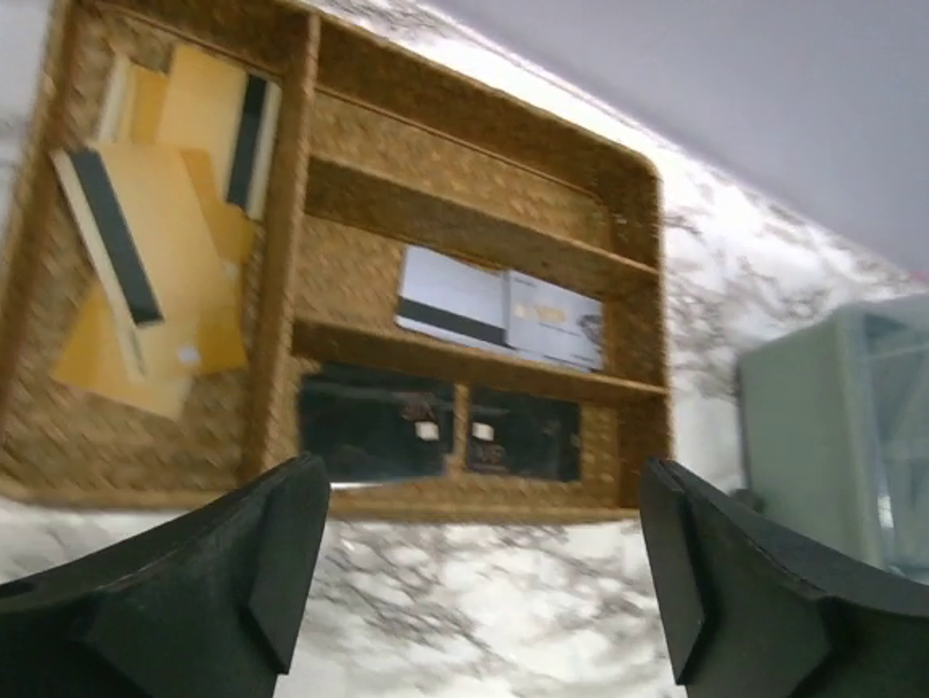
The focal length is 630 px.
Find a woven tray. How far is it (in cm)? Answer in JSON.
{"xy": [399, 151], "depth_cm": 40.0}
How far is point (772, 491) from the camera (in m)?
0.51
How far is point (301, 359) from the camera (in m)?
0.34
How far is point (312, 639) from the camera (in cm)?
31.9
